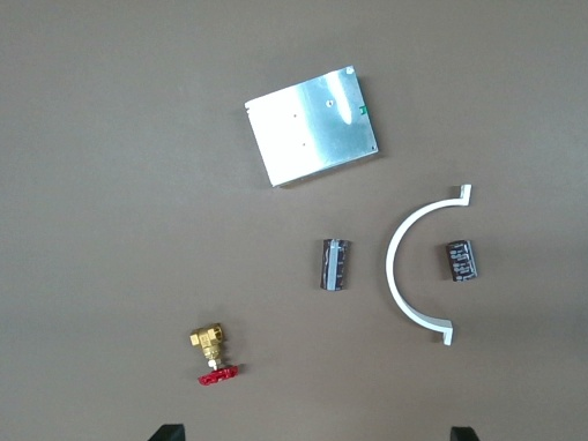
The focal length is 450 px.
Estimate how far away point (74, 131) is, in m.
0.557
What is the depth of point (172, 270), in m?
0.586
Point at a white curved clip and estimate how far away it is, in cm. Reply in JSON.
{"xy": [440, 326], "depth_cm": 56.3}
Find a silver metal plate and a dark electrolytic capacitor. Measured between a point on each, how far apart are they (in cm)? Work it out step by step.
Silver metal plate: at (312, 127), depth ≈ 50.9 cm
Dark electrolytic capacitor: at (335, 247), depth ≈ 54.6 cm
Difference in the image plane ≈ 13.7 cm
Depth difference = 54.6 − 50.9 = 3.7 cm
Straight-line distance = √(difference in the image plane² + depth difference²) = √(13.7² + 3.7²) = 14.2 cm
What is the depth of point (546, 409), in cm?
60.3
